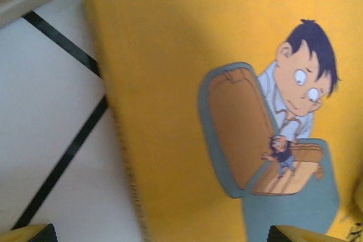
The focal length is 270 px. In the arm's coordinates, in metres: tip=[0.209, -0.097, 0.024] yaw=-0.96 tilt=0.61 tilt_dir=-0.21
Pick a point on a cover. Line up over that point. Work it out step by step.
Cover: pixel (186, 76)
Spot straight below the gripper: (156, 233)
Offset right in the picture ~ 0.012 m
Offset up in the picture ~ 0.057 m
Picture right, in the arm's axes = (cos(yaw), sin(yaw)) = (cos(-0.96), sin(-0.96)) = (0.574, -0.819)
Picture up, in the arm's axes = (-sin(yaw), cos(yaw)) = (0.819, 0.574)
Move = offset right * picture right + offset up * picture up = 0.012 * (0.574, -0.819) + 0.057 * (0.819, 0.574) = (0.054, 0.023) m
New position = tip + move = (0.209, -0.097) + (0.054, 0.023) = (0.263, -0.074) m
Distance to move = sqrt(0.054**2 + 0.023**2) = 0.059 m
Lined up before the move (within 0.02 m)? 0.059 >= 0.02, so no
